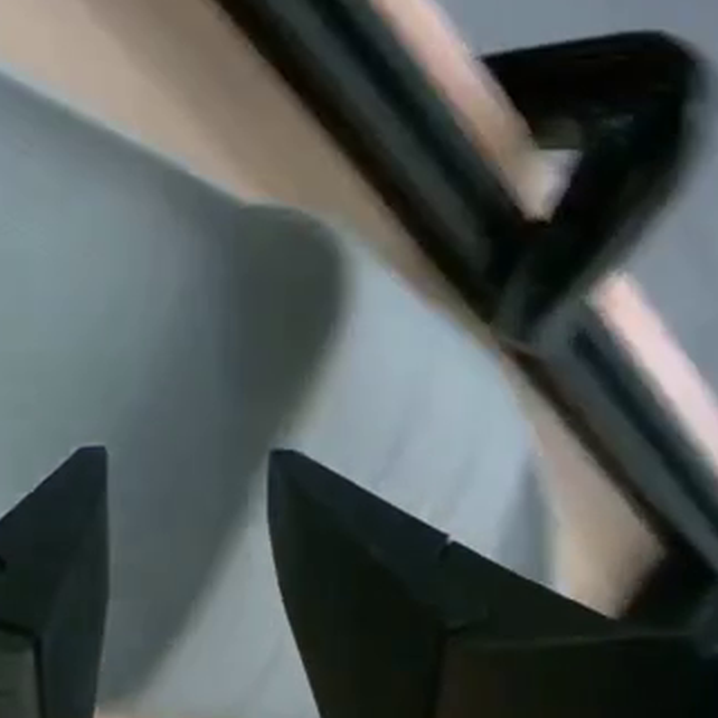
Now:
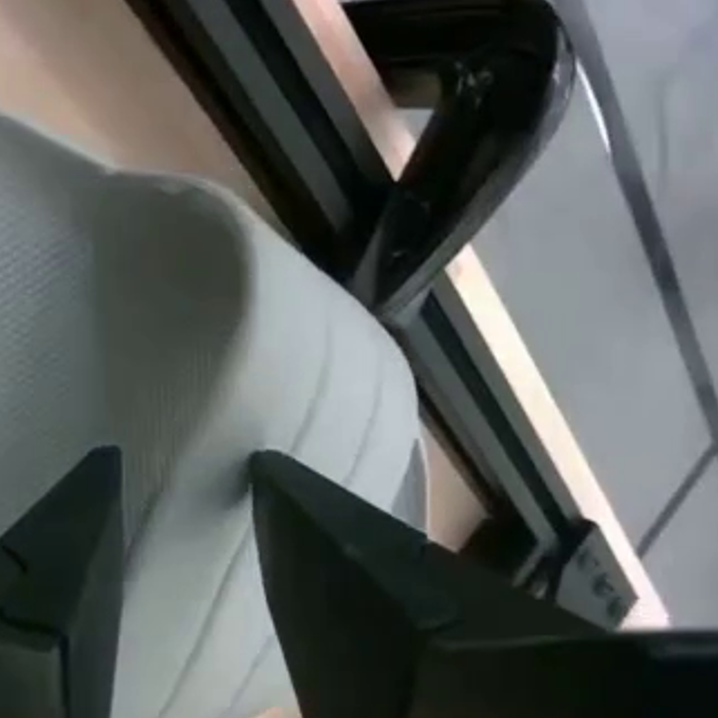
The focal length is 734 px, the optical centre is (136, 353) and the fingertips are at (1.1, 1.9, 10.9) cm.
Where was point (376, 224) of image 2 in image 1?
[518, 257]
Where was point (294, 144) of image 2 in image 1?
[427, 183]
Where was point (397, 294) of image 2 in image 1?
[536, 324]
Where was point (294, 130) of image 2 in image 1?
[432, 174]
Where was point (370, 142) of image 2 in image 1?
[507, 180]
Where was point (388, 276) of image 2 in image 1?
[534, 308]
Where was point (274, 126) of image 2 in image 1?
[413, 171]
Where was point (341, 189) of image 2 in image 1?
[477, 223]
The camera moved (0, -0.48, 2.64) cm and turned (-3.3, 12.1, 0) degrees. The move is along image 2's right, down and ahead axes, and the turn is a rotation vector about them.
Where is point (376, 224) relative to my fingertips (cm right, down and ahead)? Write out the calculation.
Match in image 1: (518, 257)
Lens distortion: small, but there's too little parallax to triangulate reliably
Depth ≈ 16.5 cm
Right of the camera = (x - centre x) * depth / focal length = (376 - 136) * 16.5 / 734 = 5.4 cm
Down from the camera = (y - centre y) * depth / focal length = (224 - 353) * 16.5 / 734 = -2.9 cm
From the fingertips = (right, down, depth) - fingertips = (5.4, -2.9, 16.5) - (1.1, 1.9, 10.9) = (4.3, -4.8, 5.6) cm
Is that point where the fingertips would close? no
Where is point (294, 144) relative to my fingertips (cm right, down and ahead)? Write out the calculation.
Match in image 1: (427, 183)
Lens distortion: small, but there's too little parallax to triangulate reliably
Depth ≈ 15.4 cm
Right of the camera = (x - centre x) * depth / focal length = (294 - 136) * 15.4 / 734 = 3.3 cm
Down from the camera = (y - centre y) * depth / focal length = (144 - 353) * 15.4 / 734 = -4.4 cm
From the fingertips = (right, down, depth) - fingertips = (3.3, -4.4, 15.4) - (1.1, 1.9, 10.9) = (2.2, -6.3, 4.5) cm
Is that point where the fingertips would close? no
